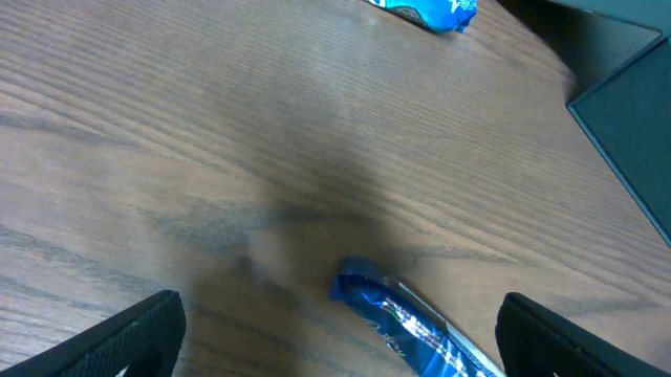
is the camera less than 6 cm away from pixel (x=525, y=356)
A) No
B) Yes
A
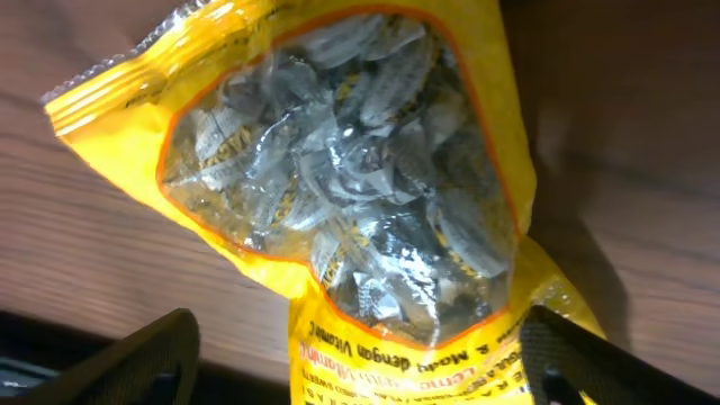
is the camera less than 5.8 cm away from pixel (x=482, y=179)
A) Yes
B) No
B
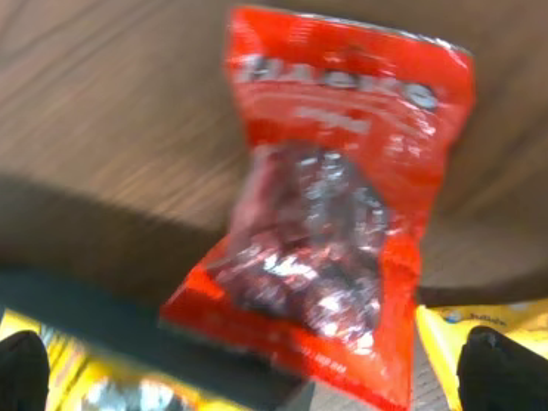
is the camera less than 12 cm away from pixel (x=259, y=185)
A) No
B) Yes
A
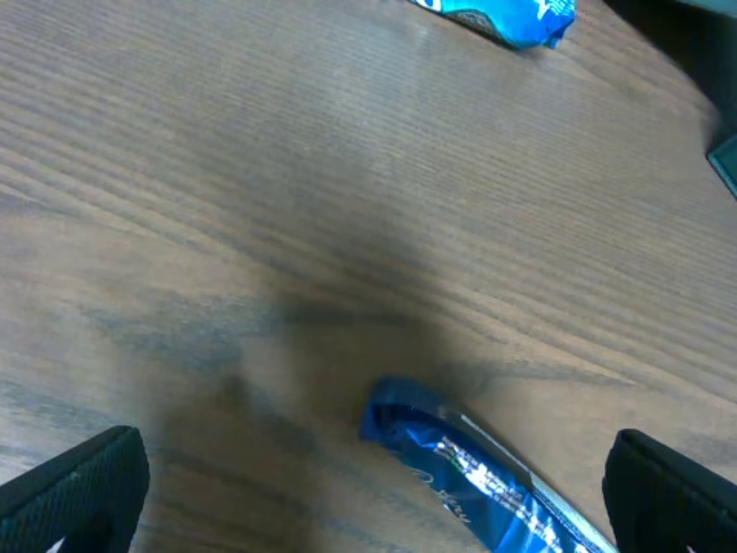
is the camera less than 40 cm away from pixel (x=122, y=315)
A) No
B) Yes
B
